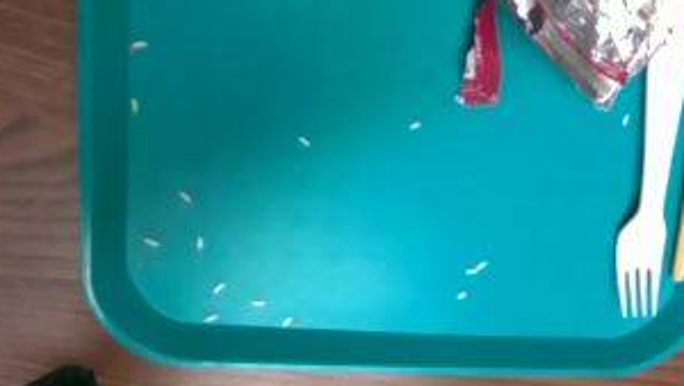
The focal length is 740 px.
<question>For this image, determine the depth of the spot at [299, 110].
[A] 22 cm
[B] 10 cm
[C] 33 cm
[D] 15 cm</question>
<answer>[C]</answer>
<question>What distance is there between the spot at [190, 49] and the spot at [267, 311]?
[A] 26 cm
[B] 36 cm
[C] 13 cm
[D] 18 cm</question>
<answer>[C]</answer>
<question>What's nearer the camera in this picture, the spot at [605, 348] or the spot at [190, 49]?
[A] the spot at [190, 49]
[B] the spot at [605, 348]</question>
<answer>[A]</answer>
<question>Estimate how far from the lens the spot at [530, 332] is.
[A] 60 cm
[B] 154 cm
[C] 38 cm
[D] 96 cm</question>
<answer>[C]</answer>
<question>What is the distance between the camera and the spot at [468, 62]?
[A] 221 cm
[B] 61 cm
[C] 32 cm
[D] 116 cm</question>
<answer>[C]</answer>
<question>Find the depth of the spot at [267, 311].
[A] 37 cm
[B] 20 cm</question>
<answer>[A]</answer>
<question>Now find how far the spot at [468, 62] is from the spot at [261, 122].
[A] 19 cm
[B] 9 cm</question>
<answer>[B]</answer>
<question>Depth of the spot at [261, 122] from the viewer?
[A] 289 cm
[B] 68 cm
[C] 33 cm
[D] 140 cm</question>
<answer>[C]</answer>
